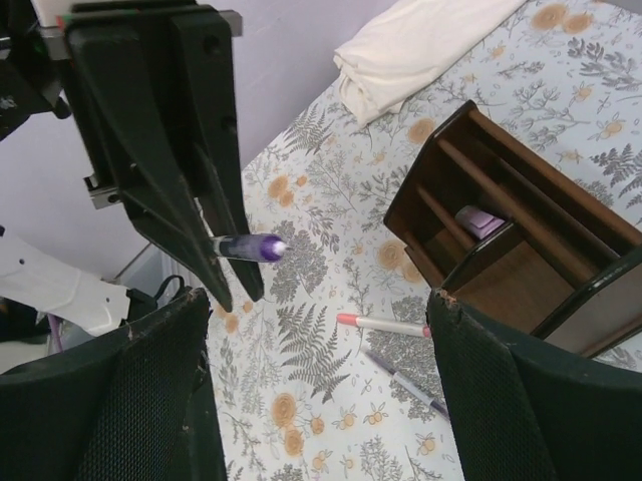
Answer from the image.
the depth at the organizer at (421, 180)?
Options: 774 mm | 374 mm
374 mm
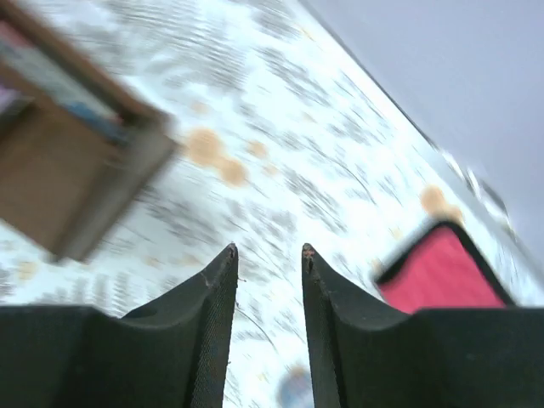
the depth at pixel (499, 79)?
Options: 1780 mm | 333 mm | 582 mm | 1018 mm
333 mm
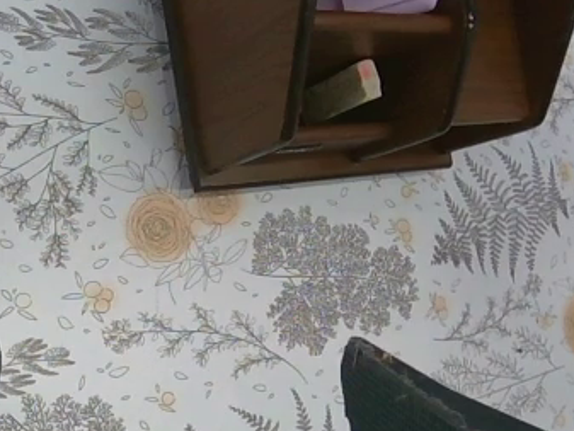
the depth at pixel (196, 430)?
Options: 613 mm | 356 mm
356 mm
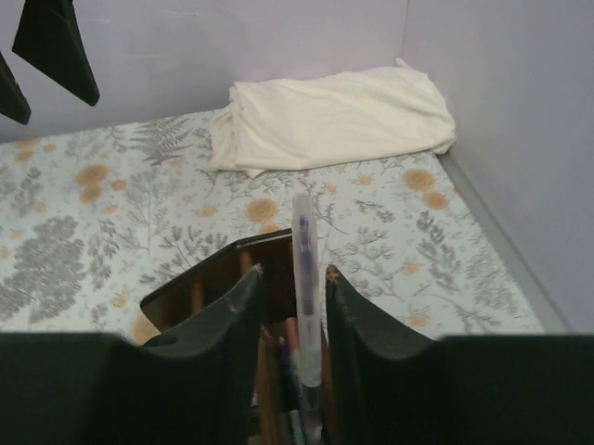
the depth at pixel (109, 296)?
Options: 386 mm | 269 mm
386 mm
